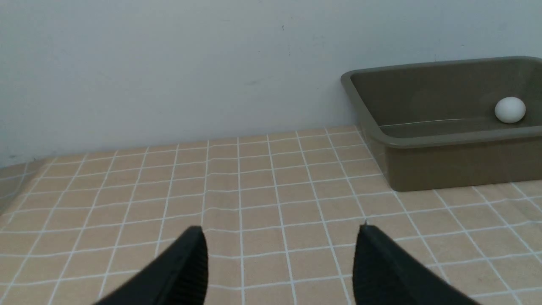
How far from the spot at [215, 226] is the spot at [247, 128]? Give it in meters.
0.231 m.

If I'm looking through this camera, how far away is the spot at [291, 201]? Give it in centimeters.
47.9 cm.

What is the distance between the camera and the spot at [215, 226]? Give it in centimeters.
44.4 cm.

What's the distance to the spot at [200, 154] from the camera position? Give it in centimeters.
58.9 cm.

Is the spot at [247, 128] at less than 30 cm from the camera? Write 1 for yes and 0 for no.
0

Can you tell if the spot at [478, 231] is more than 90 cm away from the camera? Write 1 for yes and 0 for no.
0

